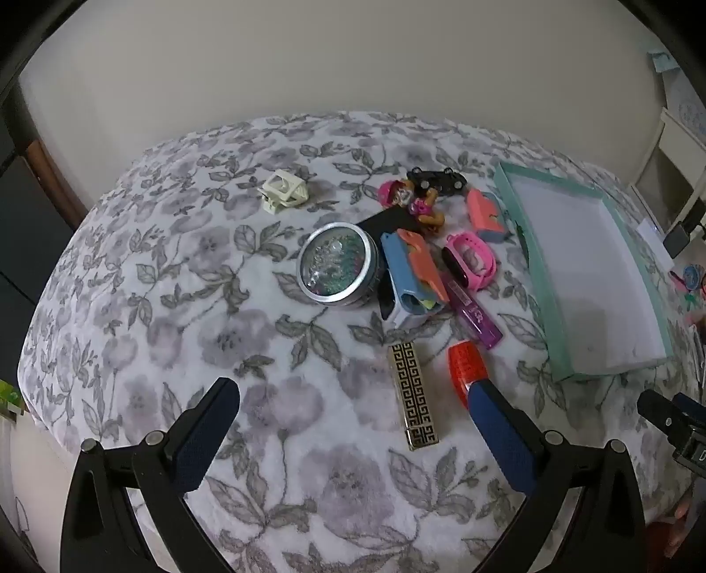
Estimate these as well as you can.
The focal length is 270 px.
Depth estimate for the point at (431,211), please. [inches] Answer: Its depth is about 10.4 inches.
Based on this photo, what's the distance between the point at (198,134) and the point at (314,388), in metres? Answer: Close to 0.639 metres.
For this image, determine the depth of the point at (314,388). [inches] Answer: I'd say 7.9 inches.
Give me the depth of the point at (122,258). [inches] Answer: 11.4 inches or so.
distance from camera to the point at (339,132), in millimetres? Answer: Around 397 millimetres.
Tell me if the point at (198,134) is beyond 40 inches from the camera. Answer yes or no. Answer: No
